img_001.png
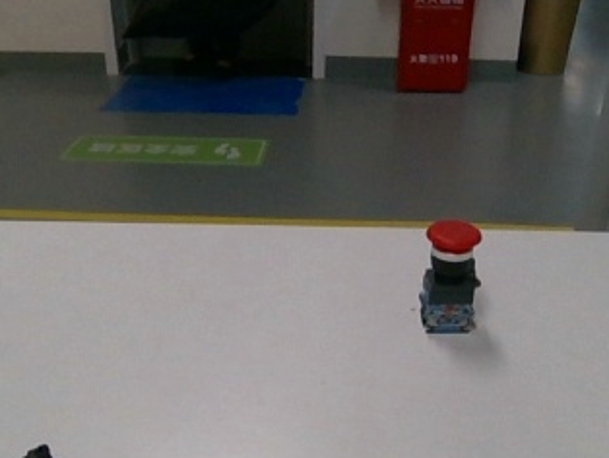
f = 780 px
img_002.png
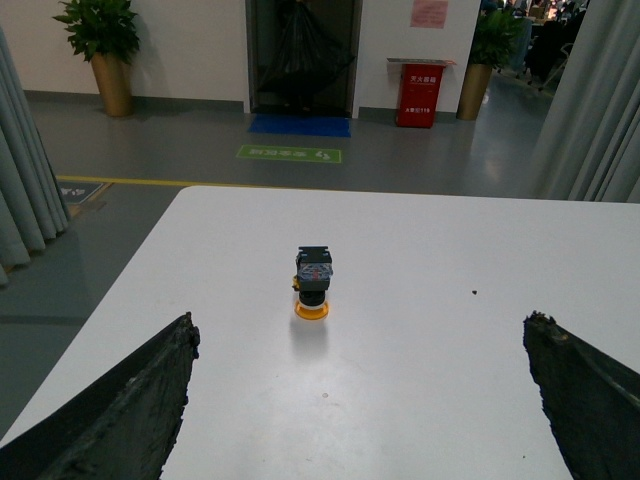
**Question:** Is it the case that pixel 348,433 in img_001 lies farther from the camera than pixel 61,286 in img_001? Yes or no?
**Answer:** no

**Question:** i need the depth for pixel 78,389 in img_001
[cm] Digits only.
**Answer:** 49.3

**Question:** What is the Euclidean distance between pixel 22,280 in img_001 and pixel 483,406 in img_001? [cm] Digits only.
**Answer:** 37.8

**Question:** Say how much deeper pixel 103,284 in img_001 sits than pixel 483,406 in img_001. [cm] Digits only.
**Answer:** 14.2

